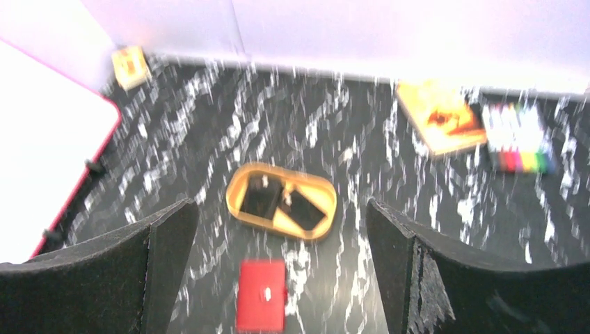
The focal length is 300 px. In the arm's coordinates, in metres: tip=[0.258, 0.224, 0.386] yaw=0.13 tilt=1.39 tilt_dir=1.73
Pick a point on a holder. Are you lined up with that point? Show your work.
Holder: pixel (261, 296)
Going straight down, the gripper lands at: (324, 298)
Offset right in the image ≈ -0.095 m
Offset up in the image ≈ 0.003 m
Image right, in the arm's axes = (cos(yaw), sin(yaw)) = (cos(0.13), sin(0.13)) = (0.992, 0.130)
Image up, in the arm's axes = (-sin(yaw), cos(yaw)) = (-0.130, 0.992)
Move = offset right × image right + offset up × image up = -0.095 × (0.992, 0.130) + 0.003 × (-0.130, 0.992) = (-0.095, -0.009) m
Target = tip + move = (0.258, 0.224) + (-0.095, -0.009) = (0.163, 0.215) m
Length of the move = √((-0.095)² + (-0.009)²) = 0.095 m
Lined up (within 0.02 m)? 0.095 ≥ 0.02, so no
